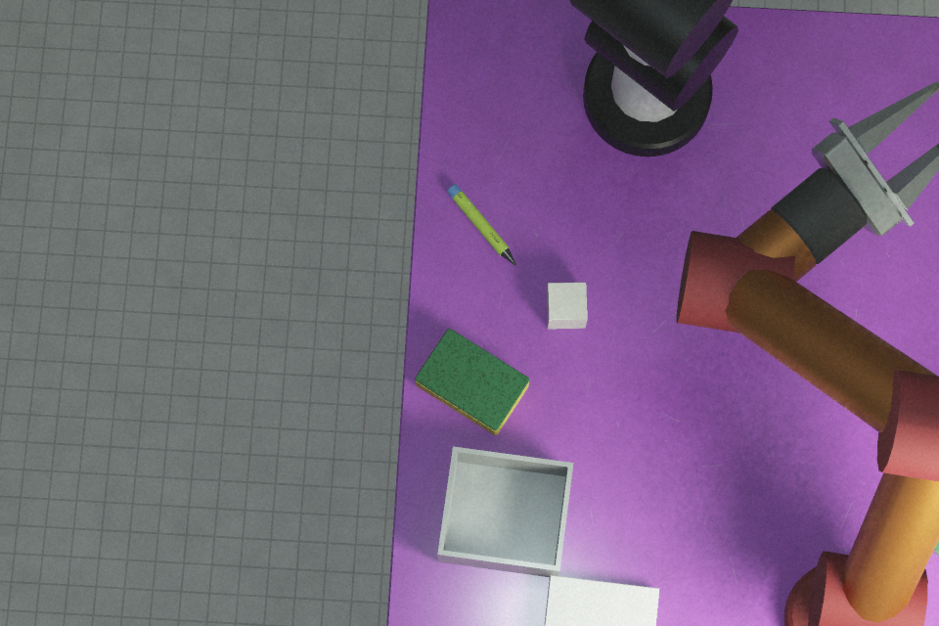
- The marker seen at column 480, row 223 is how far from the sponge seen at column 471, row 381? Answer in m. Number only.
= 0.18
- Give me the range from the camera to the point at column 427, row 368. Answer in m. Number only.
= 2.14
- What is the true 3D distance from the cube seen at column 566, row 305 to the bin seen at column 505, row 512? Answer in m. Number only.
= 0.23
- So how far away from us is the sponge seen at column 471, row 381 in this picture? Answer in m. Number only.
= 2.14
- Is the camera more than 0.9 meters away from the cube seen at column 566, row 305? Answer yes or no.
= yes
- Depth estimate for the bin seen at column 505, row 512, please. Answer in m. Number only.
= 2.13
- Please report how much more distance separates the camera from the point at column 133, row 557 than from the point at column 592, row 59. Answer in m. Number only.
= 0.76
